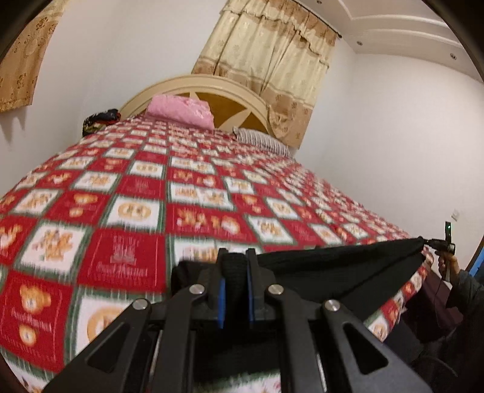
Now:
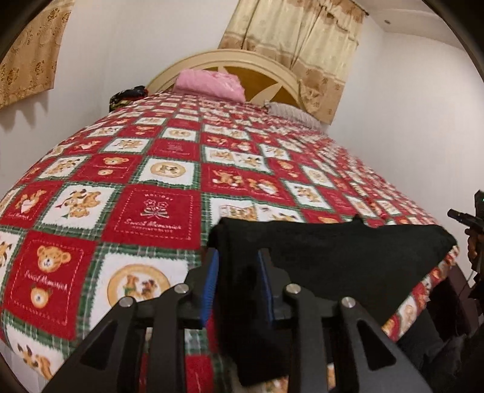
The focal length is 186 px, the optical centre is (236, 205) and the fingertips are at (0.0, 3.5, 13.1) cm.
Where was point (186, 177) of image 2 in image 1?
[151, 219]
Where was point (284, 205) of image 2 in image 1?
[246, 243]
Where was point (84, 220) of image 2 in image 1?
[59, 263]
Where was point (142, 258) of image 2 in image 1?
[115, 302]
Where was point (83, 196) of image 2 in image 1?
[57, 238]
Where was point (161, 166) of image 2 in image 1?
[127, 207]
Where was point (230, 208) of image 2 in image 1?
[193, 249]
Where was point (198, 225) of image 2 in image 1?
[163, 269]
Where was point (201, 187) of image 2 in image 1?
[166, 229]
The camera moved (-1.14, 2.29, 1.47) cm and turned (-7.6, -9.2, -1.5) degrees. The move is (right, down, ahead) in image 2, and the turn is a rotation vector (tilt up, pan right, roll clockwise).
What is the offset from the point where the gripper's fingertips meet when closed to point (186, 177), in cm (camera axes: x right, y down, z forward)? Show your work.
Same point in image 1: (151, 219)
Lens distortion: too large to triangulate
Depth ≈ 25.6 cm
Right of the camera ≈ -7.1 cm
Down from the camera ≈ -4.1 cm
From the fingertips = (right, down, depth) - fingertips = (-7.1, -4.1, 25.6) - (0.0, 3.5, 13.1) = (-7.1, -7.6, 12.5) cm
If I closed now, would that point be between the fingertips? no
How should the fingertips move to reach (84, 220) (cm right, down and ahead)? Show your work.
Same point in image 1: (59, 263)
Lens distortion: too large to triangulate
Depth ≈ 13.9 cm
Right of the camera ≈ -15.2 cm
Down from the camera ≈ 1.5 cm
From the fingertips = (right, down, depth) - fingertips = (-15.2, 1.5, 13.9) - (0.0, 3.5, 13.1) = (-15.2, -2.0, 0.8) cm
If I closed now, would that point be between the fingertips? no
